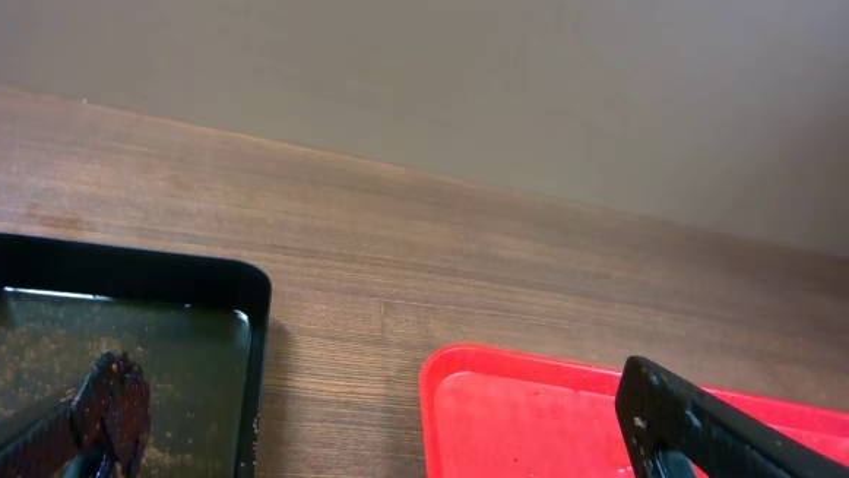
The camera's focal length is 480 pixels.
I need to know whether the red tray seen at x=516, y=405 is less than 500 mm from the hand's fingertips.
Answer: yes
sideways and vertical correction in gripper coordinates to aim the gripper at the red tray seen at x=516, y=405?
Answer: right: 92 mm, then down: 186 mm
